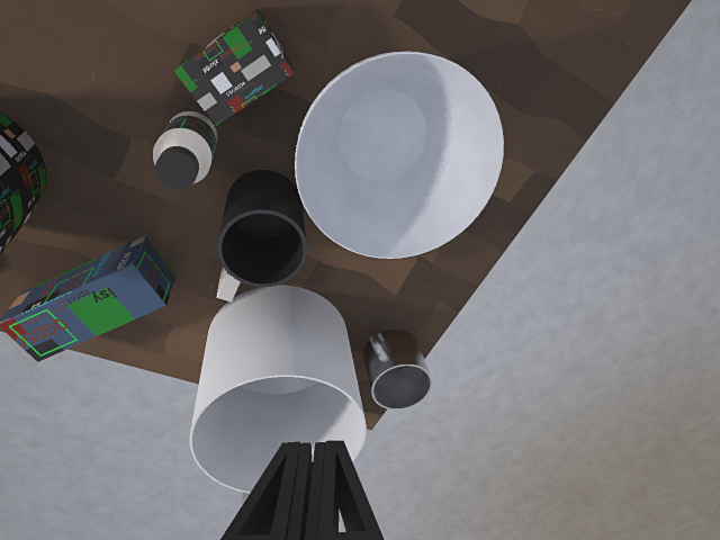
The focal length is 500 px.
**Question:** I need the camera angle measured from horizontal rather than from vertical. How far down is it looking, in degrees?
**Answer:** 58°.

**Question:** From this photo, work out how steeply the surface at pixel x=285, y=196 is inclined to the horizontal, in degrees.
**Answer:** 90°.

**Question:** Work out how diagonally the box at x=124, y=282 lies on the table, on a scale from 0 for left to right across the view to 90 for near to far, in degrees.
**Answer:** 22°.

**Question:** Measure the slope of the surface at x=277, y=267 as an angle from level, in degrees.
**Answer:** 90°.

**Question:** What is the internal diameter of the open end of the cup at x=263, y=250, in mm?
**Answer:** 67 millimetres.

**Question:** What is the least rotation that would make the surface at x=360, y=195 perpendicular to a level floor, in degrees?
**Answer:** 38°.

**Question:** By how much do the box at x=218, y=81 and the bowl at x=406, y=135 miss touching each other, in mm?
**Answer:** 25 millimetres.

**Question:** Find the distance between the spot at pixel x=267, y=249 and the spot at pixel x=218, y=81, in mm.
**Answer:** 164 millimetres.

